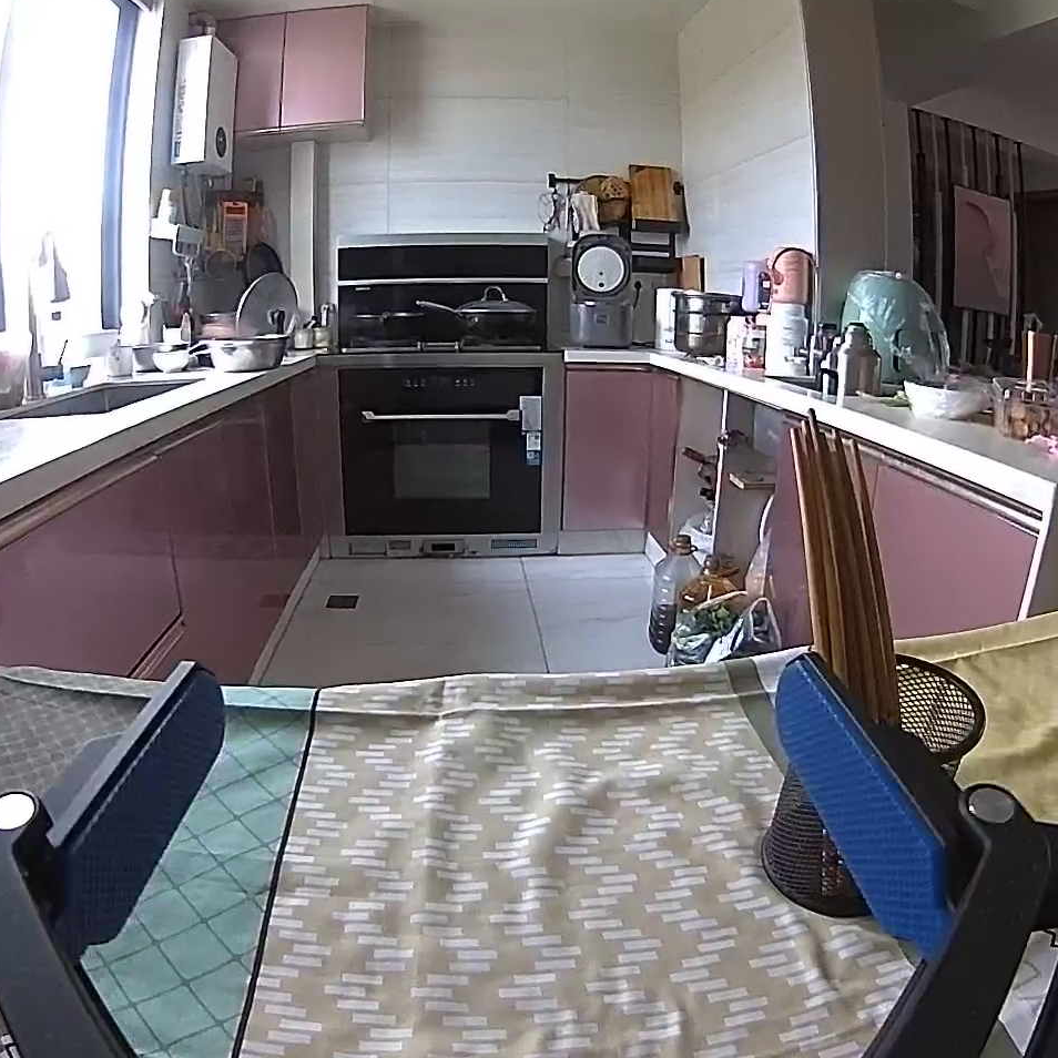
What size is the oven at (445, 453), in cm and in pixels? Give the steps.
Real span ≈ 82.7 cm
Edge pixels: (342, 453), (561, 453)
Span in the image = 561 - 342 = 219 px
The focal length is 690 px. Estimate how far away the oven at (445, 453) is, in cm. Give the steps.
Depth = focal length · real span / span in the image = 690 · 82.7 / 219 = 260.6 cm
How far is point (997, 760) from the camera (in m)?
0.312
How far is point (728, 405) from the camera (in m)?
1.851
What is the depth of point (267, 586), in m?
1.798
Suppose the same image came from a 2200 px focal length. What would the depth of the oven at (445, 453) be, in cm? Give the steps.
Depth = focal length · real span / span in the image = 2200 · 82.7 / 219 = 830.8 cm
